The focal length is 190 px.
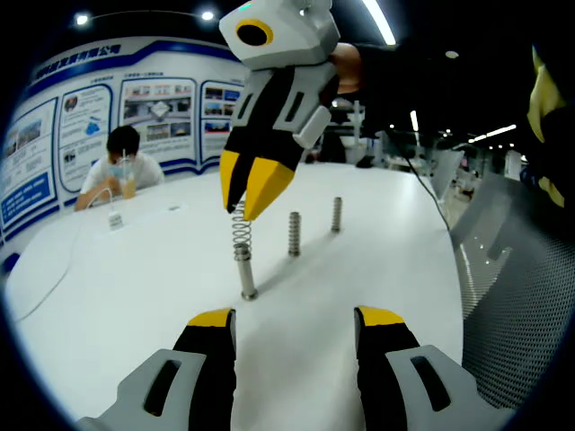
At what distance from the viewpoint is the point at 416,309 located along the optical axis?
0.148 meters

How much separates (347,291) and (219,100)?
256.1cm

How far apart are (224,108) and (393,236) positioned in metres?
2.497

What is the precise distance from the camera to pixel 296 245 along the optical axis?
242 millimetres

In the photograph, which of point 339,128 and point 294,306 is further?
point 339,128

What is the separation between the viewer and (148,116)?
52.95 inches

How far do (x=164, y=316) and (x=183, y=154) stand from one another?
2.205 metres

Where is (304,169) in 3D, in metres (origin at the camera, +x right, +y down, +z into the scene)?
(0.075, -0.312, 1.123)

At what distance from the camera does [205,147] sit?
2027mm

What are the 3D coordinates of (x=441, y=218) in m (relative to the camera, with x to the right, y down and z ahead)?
(0.393, -0.006, 0.387)

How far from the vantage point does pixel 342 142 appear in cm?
215.1

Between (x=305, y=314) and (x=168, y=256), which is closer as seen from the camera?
(x=305, y=314)

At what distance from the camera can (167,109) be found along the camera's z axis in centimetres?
148.2

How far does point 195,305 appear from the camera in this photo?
15.7 centimetres

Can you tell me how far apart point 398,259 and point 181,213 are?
45.6cm

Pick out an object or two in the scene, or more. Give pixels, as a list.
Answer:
- spring (241, 236)

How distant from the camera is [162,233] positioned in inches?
11.76

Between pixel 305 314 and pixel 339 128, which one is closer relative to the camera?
pixel 305 314
